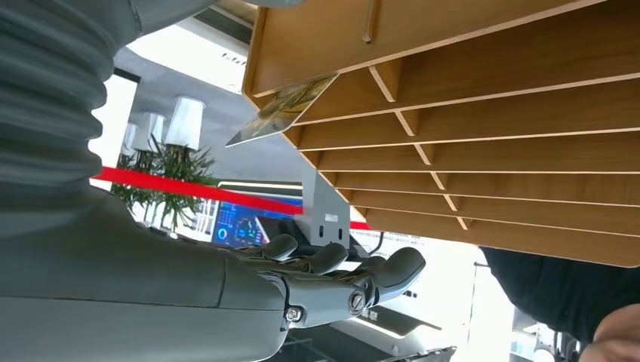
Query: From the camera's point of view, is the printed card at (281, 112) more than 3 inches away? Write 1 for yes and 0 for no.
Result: 1
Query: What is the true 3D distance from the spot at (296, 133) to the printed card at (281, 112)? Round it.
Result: 3 inches
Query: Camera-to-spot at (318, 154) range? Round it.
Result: 10 inches
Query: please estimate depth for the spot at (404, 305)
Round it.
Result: 223 inches
